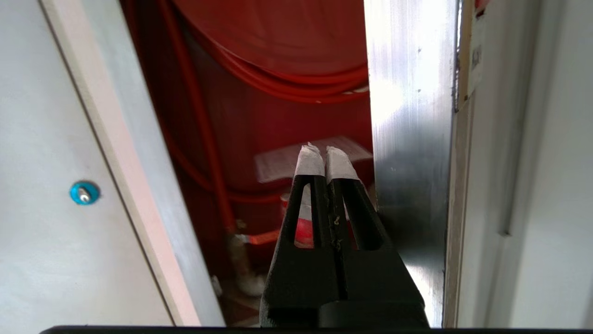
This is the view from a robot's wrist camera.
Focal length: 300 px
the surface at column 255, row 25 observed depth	39.4 centimeters
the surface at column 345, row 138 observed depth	63.2 centimeters
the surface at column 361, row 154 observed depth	51.9 centimeters
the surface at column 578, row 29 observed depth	45.5 centimeters
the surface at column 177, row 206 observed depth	42.5 centimeters
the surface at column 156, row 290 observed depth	69.9 centimeters
